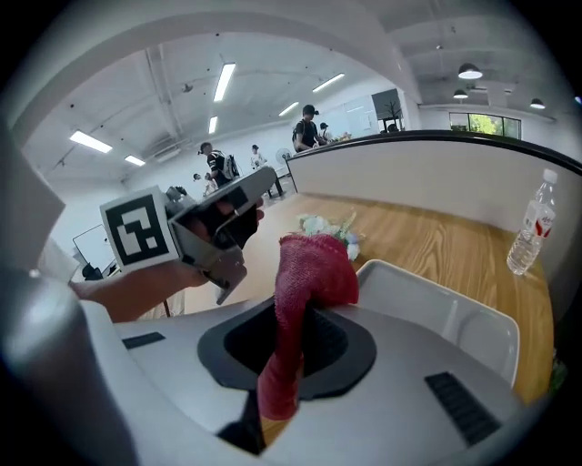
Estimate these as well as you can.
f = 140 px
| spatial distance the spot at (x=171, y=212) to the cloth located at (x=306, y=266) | 12.5 centimetres. |
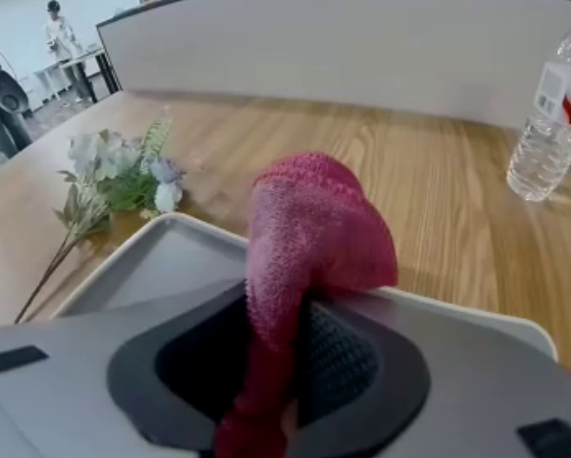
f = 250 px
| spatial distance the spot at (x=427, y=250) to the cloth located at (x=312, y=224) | 18.8 centimetres. |
